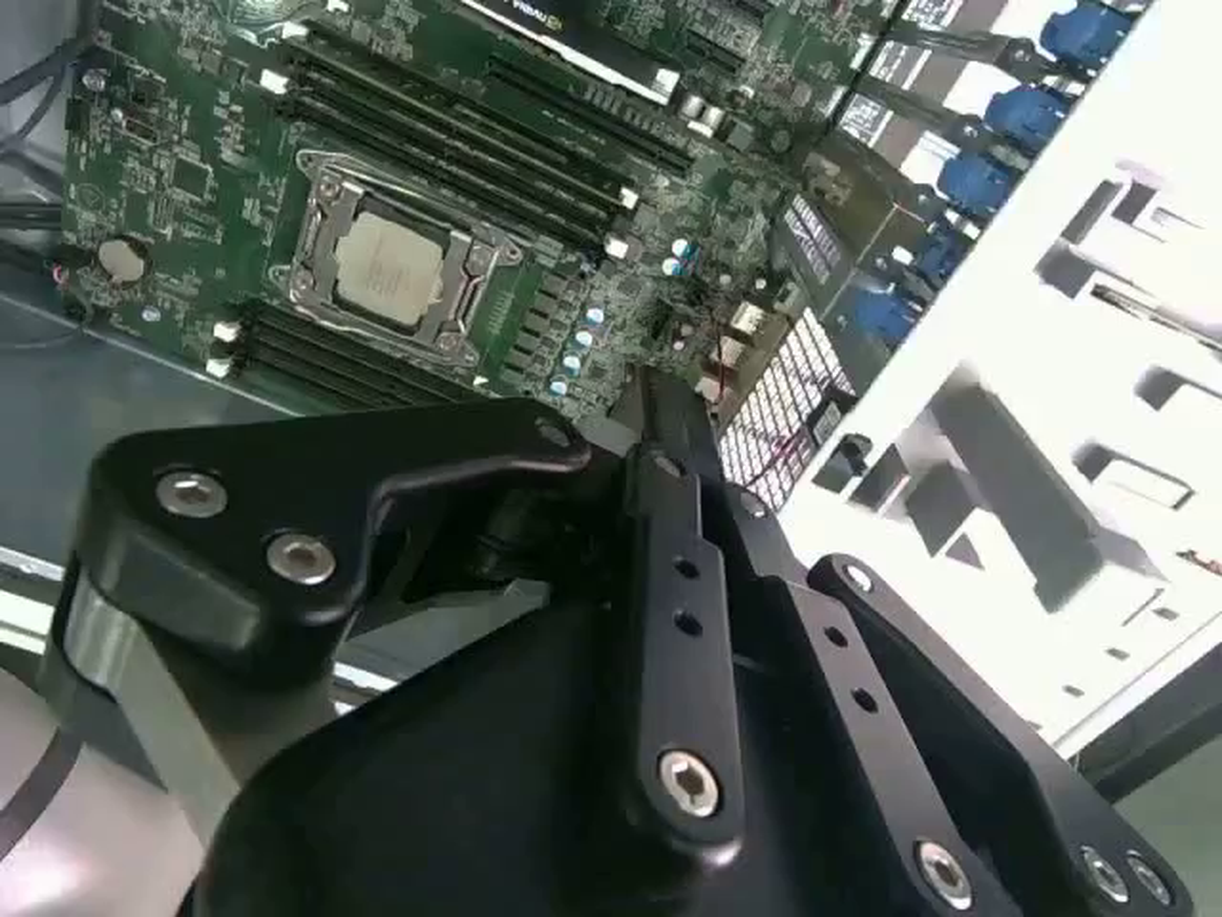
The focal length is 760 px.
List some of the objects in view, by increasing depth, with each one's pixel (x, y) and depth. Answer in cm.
1. blue cable connector: [1030, 117]; 18.5 cm
2. blue cable connector: [976, 186]; 19.2 cm
3. blue cable connector: [942, 251]; 20.8 cm
4. blue cable connector: [886, 316]; 21.2 cm
5. green computer motherboard: [321, 203]; 32.6 cm

